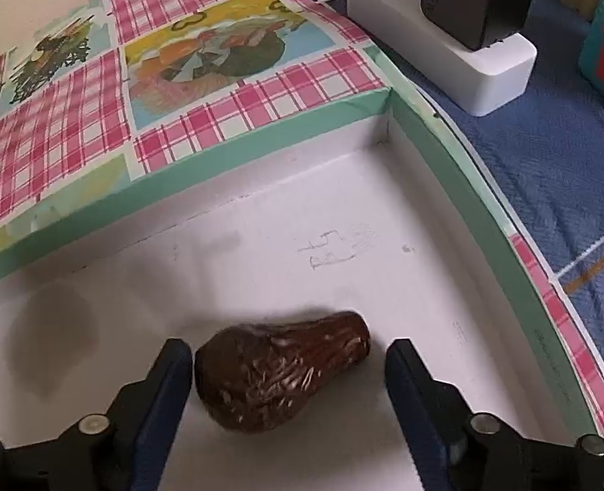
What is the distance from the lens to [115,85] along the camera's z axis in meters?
0.211

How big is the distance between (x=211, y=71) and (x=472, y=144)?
0.137 metres

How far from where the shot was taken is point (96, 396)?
13.4cm

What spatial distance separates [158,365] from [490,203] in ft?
0.355

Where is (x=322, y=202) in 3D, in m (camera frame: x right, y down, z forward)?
(0.008, -0.017, 0.156)

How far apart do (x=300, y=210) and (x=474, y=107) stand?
100 millimetres

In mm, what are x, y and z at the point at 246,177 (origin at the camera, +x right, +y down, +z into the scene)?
(-22, -27, 154)

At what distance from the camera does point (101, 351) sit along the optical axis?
141mm

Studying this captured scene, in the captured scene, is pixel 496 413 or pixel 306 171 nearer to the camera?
pixel 496 413

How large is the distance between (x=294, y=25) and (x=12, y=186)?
190 millimetres

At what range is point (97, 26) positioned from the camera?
0.857ft

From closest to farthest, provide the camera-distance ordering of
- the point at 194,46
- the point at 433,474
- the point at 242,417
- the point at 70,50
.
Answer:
the point at 433,474
the point at 242,417
the point at 194,46
the point at 70,50

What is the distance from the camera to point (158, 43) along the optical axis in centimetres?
23.2

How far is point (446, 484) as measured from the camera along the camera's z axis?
0.063m

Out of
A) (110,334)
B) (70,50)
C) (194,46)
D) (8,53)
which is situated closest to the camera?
(110,334)

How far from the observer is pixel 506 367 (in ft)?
0.397

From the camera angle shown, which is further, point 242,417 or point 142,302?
point 142,302

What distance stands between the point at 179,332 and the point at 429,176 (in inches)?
4.31

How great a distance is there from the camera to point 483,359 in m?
0.124

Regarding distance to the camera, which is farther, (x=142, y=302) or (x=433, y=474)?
(x=142, y=302)

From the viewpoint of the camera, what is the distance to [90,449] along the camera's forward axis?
0.062 m

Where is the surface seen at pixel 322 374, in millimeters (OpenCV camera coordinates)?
(6, 37, 109)

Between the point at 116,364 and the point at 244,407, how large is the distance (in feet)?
0.228
